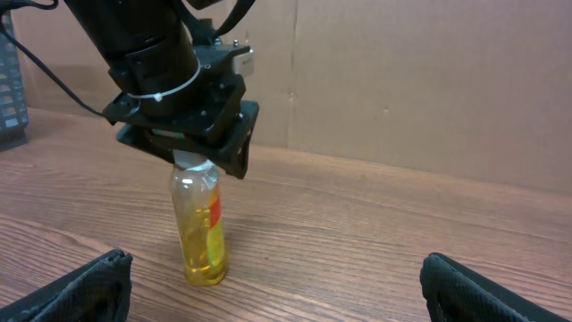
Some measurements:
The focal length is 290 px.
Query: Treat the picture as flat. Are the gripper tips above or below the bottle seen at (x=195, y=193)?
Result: below
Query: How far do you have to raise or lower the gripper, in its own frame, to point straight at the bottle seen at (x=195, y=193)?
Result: 67 mm down
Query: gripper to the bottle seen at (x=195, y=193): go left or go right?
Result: left
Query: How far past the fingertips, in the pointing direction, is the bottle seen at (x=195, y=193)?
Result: about 156 mm
